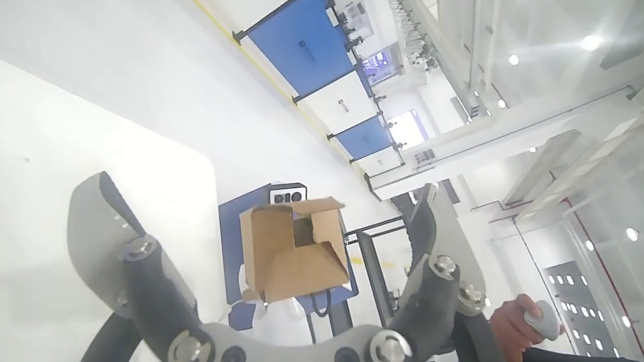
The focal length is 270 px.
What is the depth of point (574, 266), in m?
5.017
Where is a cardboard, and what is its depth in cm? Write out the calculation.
Pixel: (293, 247)
Endpoints: (290, 203), (301, 295)
Span in pixels = √((301 - 290)² + (295 - 203)²) = 93 px
Actual span ≈ 8.0 cm
Distance from the camera = focal length × actual span / span in pixels = 270 × 8.0 / 93 = 23.2 cm
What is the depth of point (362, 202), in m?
5.985
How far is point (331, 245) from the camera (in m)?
0.248
